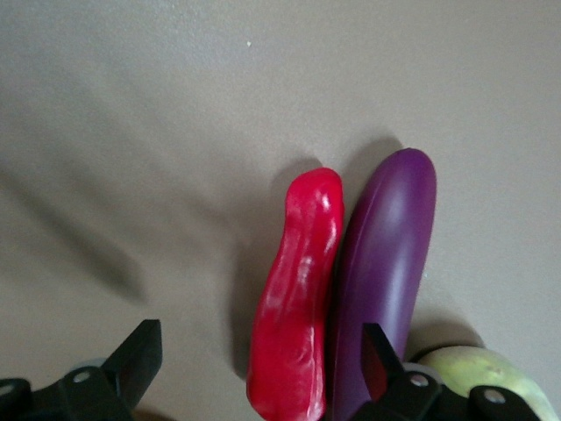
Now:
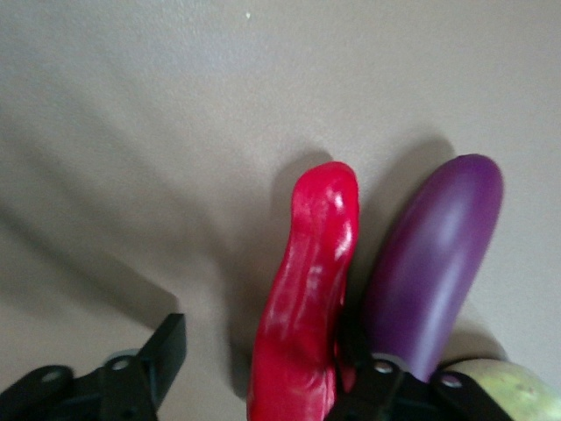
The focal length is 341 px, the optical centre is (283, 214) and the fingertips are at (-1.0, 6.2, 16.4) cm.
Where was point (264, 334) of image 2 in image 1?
[261, 317]
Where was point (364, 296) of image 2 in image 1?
[337, 281]
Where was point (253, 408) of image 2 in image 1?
[252, 383]
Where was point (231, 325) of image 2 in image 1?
[232, 310]
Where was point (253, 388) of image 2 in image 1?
[252, 365]
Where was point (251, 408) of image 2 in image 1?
[250, 383]
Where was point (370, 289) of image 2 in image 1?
[342, 275]
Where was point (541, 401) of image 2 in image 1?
[506, 379]
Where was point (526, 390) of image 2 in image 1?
[494, 371]
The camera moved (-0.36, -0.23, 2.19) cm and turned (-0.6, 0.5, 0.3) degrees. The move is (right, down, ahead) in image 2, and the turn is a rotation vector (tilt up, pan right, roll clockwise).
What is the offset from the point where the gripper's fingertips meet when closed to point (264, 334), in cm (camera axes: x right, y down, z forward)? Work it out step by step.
Same point in image 1: (261, 317)
Lens distortion: small
With the camera's turn undone = (261, 317) rotated by (0.6, -0.5, -0.3) degrees = (259, 313)
Parallax in y = 313 - 334 = -21 px
Pixels from centre = 313 - 214 = 99 px
Depth = (focal length · move down - pixels from centre · move ahead) / parallax = (341 · (-0.23) - 99 · 2.19) / (-21) = (-78.43 - 216.81) / (-21) = -295.24 / (-21) = 14.1 cm
Right of the camera = (x - centre x) · depth / focal length = (264 - 283) · 14.1 / 341 = -0.8 cm
Down from the camera = (y - centre y) · depth / focal length = (334 - 214) · 14.1 / 341 = 5.0 cm
From the fingertips = (right, down, depth) - fingertips = (-0.8, 5.0, 14.1) - (-1.0, 6.2, 16.4) = (0.2, -1.2, -2.3) cm
Between the fingers? maybe
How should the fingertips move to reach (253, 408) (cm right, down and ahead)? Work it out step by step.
Same point in image 1: (252, 383)
Lens distortion: small
With the camera's turn undone = (252, 383) rotated by (0.6, -0.5, -0.3) degrees = (250, 379)
Parallax in y = 379 - 408 = -29 px
Pixels from centre = 379 - 214 = 165 px
Depth = (focal length · move down - pixels from centre · move ahead) / parallax = (341 · (-0.23) - 165 · 2.19) / (-29) = (-78.43 - 361.35) / (-29) = -439.78 / (-29) = 15.2 cm
Right of the camera = (x - centre x) · depth / focal length = (253 - 283) · 15.2 / 341 = -1.3 cm
Down from the camera = (y - centre y) · depth / focal length = (408 - 214) · 15.2 / 341 = 8.6 cm
From the fingertips = (right, down, depth) - fingertips = (-1.3, 8.6, 15.2) - (-1.0, 6.2, 16.4) = (-0.3, 2.4, -1.2) cm
Between the fingers? no
